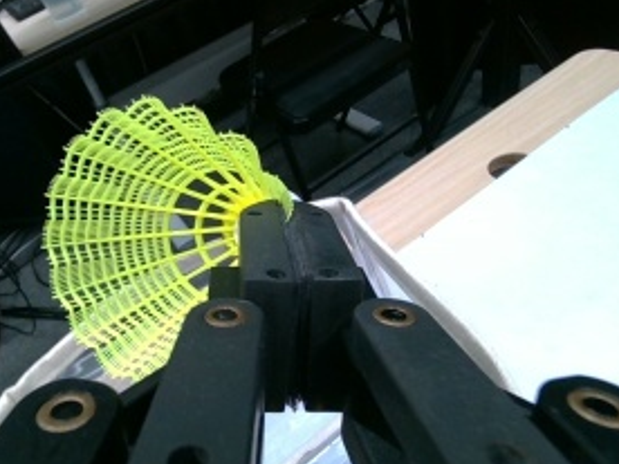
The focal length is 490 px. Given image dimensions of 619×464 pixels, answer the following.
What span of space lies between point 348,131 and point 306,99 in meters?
0.576

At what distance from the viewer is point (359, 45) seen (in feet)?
4.135

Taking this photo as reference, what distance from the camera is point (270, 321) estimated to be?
0.086 metres

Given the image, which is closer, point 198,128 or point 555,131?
point 198,128

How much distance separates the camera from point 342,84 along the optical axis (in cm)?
118.7

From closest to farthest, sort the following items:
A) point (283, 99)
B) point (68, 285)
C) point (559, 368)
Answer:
point (68, 285) < point (559, 368) < point (283, 99)

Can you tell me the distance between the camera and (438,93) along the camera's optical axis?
1.614 meters

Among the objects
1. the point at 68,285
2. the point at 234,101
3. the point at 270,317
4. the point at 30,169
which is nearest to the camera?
the point at 270,317

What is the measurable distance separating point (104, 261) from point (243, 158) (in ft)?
0.184

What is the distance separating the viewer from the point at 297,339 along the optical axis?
89mm

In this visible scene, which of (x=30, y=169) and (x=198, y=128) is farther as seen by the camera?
(x=30, y=169)

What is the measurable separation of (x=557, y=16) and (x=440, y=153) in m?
1.075

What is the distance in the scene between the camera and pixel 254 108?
1.211m

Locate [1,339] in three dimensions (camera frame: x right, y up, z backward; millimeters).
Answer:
(-952, -333, -1386)

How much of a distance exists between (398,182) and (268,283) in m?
0.486

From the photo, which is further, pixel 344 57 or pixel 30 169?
pixel 30 169

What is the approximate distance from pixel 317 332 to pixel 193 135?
92 millimetres

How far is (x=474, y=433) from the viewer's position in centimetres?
5.5

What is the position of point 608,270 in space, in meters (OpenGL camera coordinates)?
(0.227, -0.030, -0.402)

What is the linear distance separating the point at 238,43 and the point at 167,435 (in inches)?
67.76

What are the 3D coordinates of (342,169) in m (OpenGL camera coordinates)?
(0.096, 0.197, -1.564)

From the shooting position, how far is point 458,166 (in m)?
0.554

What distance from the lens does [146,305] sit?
6.06 inches
